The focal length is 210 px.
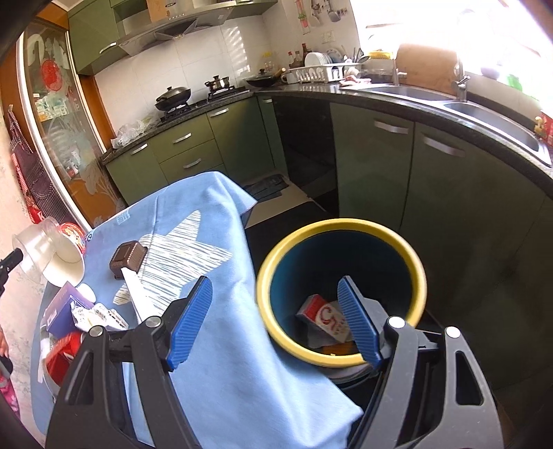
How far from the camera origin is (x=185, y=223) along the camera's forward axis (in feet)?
1.174

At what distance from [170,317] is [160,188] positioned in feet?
5.455

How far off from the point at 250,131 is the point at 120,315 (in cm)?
154.9

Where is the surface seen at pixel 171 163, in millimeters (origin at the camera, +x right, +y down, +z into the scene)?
(-769, -468, 1407)

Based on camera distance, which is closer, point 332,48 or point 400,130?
point 400,130

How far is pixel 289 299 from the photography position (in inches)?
14.44

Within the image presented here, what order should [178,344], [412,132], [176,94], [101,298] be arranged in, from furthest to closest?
1. [176,94]
2. [412,132]
3. [101,298]
4. [178,344]

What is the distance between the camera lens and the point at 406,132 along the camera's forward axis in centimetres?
46.9

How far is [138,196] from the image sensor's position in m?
1.418

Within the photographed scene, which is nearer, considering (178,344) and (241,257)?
(178,344)

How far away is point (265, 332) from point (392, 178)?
2.079 ft

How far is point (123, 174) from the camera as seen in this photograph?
127.8 cm

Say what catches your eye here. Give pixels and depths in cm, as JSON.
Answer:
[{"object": "bin", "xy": [342, 228], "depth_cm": 34.1}]

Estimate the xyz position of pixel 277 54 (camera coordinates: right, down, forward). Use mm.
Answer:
(25, -1611, 1518)

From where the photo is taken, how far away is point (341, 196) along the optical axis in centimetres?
99.6

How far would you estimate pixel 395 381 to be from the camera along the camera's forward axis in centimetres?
4.3

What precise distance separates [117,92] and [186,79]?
674 mm

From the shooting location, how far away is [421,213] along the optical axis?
1.808 feet
